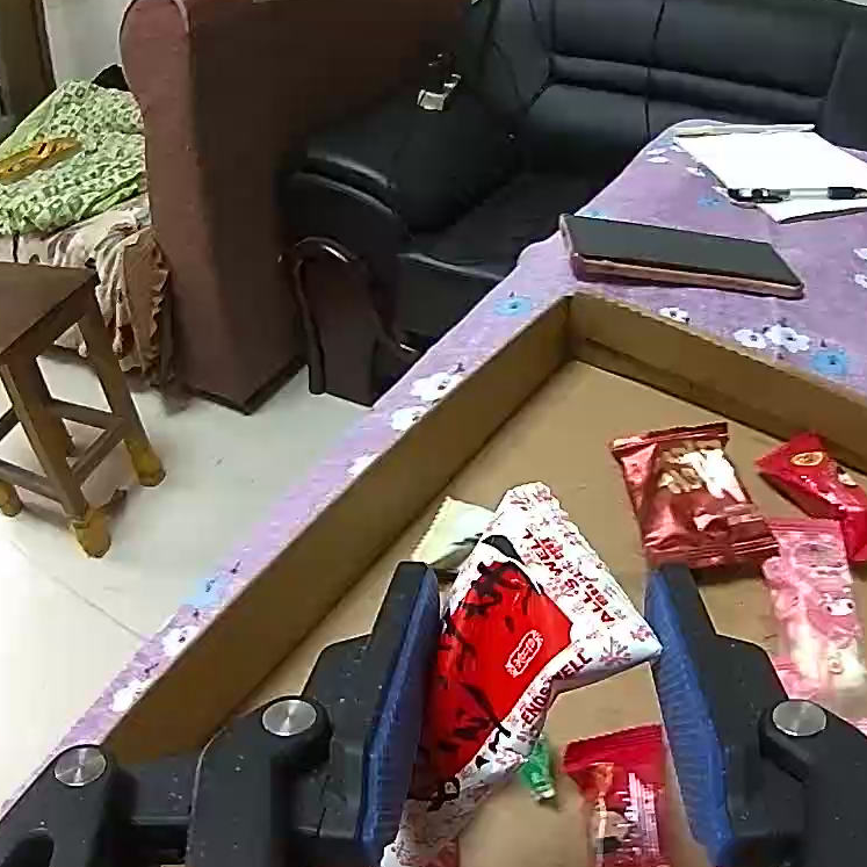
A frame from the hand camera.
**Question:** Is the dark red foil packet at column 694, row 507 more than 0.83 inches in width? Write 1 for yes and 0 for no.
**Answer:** 1

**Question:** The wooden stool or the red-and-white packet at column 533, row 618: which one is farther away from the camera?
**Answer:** the wooden stool

